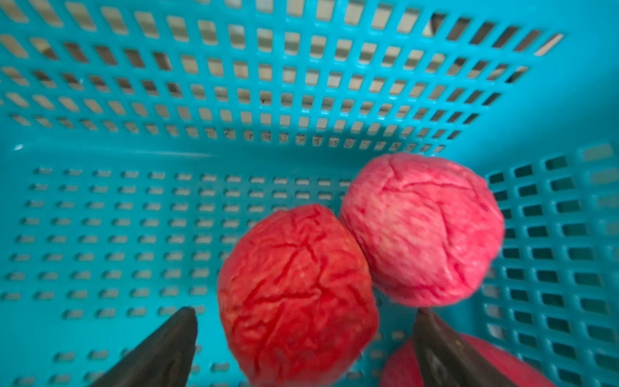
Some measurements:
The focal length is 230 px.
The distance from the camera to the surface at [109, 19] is 7.8 cm.
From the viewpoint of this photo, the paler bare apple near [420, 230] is 9.1 cm away.
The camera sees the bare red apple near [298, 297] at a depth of 7.9 cm.
